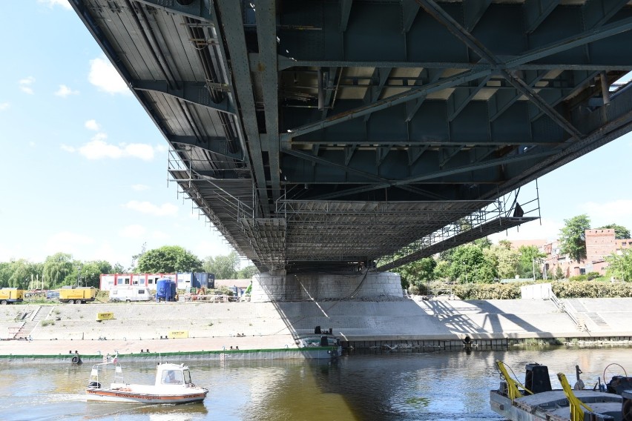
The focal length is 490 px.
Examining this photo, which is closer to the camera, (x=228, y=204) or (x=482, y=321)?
(x=228, y=204)

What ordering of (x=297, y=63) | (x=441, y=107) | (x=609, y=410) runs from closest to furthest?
(x=297, y=63)
(x=609, y=410)
(x=441, y=107)

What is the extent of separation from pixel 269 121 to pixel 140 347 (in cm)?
3361

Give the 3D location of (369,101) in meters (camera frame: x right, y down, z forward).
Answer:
(1.53, -3.10, 13.97)

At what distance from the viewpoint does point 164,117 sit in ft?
56.4

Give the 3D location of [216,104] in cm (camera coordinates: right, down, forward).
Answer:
(-279, -296, 1378)

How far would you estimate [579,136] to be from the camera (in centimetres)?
1426

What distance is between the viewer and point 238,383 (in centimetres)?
2784

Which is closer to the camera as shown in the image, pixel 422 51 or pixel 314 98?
pixel 422 51

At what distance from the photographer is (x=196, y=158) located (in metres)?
22.2

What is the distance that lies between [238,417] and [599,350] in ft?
107

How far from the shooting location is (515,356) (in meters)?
37.2

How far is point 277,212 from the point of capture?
2345 centimetres

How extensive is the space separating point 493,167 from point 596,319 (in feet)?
122

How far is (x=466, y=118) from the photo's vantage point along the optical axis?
15500mm

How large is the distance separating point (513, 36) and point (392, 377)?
74.8 ft

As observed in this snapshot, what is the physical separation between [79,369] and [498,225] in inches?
1133

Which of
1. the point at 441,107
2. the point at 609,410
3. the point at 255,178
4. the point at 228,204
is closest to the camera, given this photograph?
the point at 609,410

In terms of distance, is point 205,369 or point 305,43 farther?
point 205,369

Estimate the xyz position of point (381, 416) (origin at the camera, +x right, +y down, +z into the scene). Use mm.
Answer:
(2630, 8275, 19719)

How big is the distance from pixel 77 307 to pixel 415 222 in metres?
38.3

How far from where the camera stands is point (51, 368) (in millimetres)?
34469

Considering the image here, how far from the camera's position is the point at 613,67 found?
35.0ft
